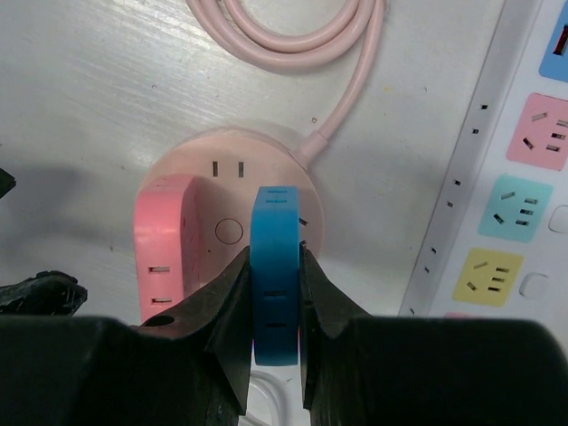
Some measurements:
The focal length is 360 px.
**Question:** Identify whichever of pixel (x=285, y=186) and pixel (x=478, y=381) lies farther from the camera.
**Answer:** I'd go with pixel (x=285, y=186).

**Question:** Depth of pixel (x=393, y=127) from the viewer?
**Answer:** About 202 millimetres from the camera.

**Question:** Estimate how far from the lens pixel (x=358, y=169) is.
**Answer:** Depth: 208 millimetres.

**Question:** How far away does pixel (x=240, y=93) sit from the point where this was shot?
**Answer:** 192 millimetres, roughly.

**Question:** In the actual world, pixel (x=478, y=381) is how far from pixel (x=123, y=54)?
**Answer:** Looks like 206 millimetres.

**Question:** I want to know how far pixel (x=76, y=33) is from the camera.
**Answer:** I'd estimate 179 millimetres.

